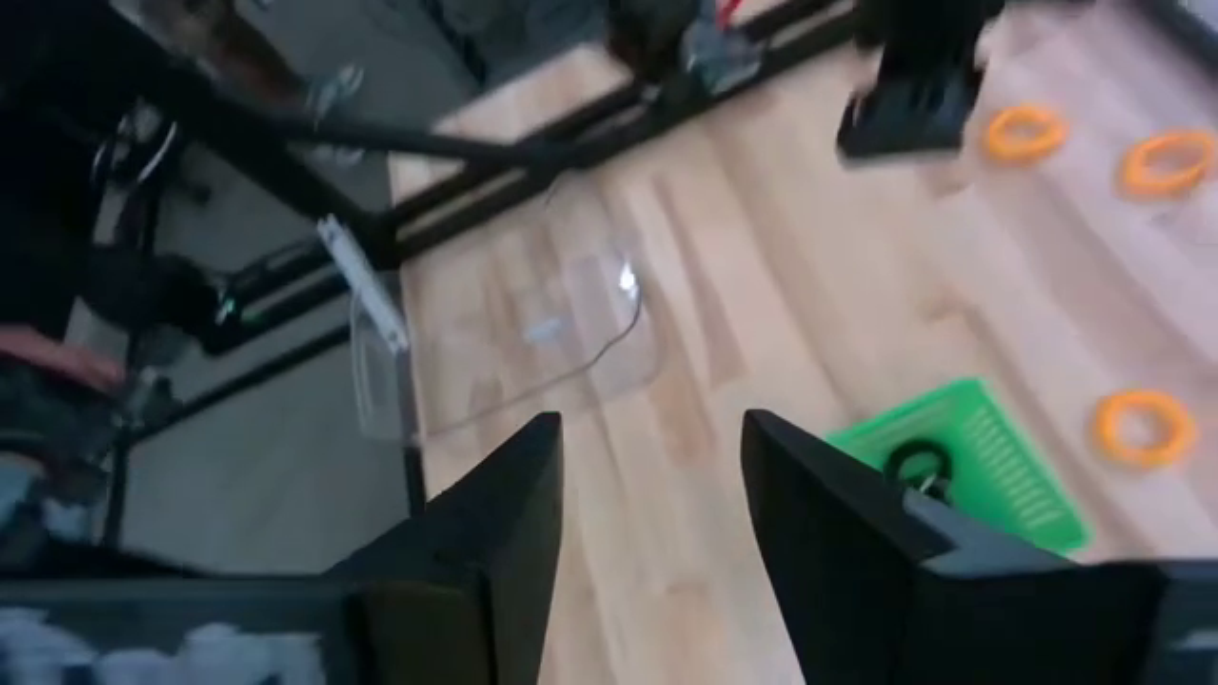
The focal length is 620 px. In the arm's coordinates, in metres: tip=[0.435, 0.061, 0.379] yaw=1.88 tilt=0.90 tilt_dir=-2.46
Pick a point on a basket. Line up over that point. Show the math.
Basket: at (1003, 491)
Spot straight below the gripper: (853, 589)
Error right in the picture: about 0.102 m
Error up in the picture: about 0.053 m
Picture right, in the arm's axes = (cos(yaw), sin(yaw)) = (cos(1.88), sin(1.88)) = (-0.304, 0.953)
Picture up, in the arm's axes = (-sin(yaw), cos(yaw)) = (-0.953, -0.304)
Move = error right * picture right + error up * picture up = 0.102 * (-0.304, 0.953) + 0.053 * (-0.953, -0.304) = (-0.082, 0.081) m
Goal = tip + move = (0.435, 0.061) + (-0.082, 0.081) = (0.353, 0.142) m
Distance to move = sqrt((-0.082)^2 + 0.081^2) = 0.115 m
Lined up already (within 0.02 m)? 0.115 >= 0.02, so no
